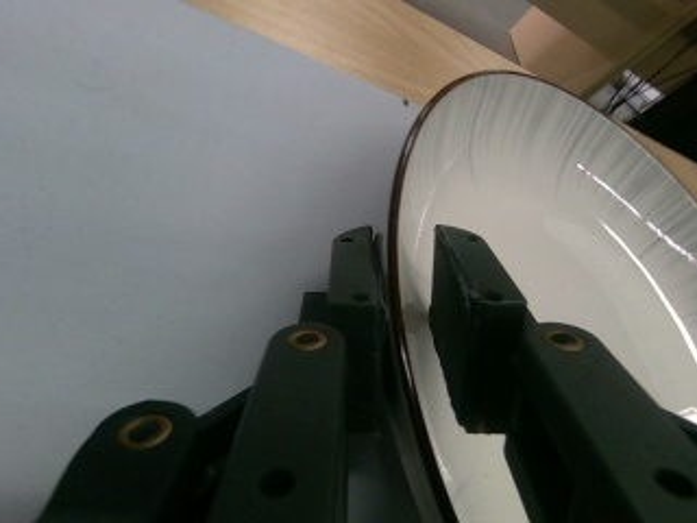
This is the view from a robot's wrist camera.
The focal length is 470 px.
Query: Calculate the distance from the point at 465,369 to the point at 663,77. Answer in millimetres. Leave out the unit.
Result: 1992
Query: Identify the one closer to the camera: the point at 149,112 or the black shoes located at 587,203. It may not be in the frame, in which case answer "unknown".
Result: unknown
Query: How far away from the viewer does the plate located at 604,238 sit? Answer in millimetres. Leave out the unit. It may not be in the frame, in which case answer "unknown".
Result: 179
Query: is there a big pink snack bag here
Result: no
Query: Find the distance between the point at 478,258 and the camera. Answer in millimetres. Leave out the unit.
Result: 86
